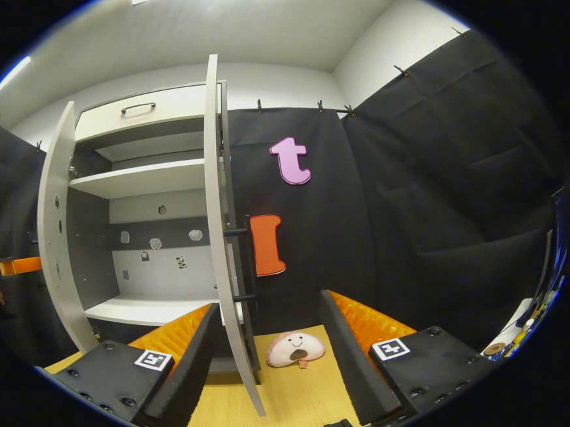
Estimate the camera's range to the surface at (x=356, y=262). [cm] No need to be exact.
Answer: ~89 cm
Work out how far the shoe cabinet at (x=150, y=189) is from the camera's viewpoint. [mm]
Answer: ~569 mm
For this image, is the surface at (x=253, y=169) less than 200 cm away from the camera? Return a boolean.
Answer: True
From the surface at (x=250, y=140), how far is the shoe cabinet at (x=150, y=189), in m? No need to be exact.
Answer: ~0.50 m
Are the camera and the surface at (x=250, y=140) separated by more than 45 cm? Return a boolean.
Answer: True
